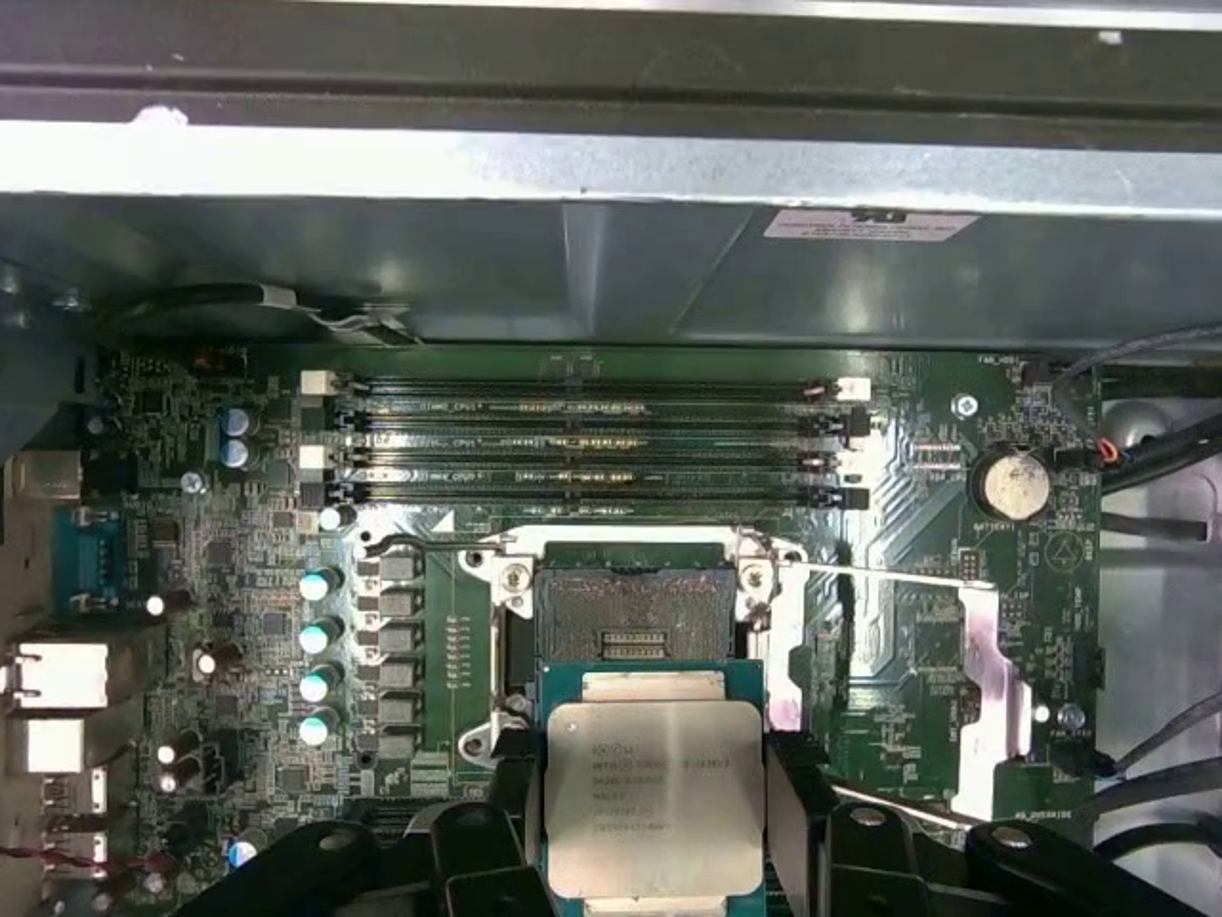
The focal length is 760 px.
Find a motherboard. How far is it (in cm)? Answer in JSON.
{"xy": [337, 558], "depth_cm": 22.2}
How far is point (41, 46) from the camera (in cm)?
7.1
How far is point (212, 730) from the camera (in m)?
0.222
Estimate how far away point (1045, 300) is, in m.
0.167
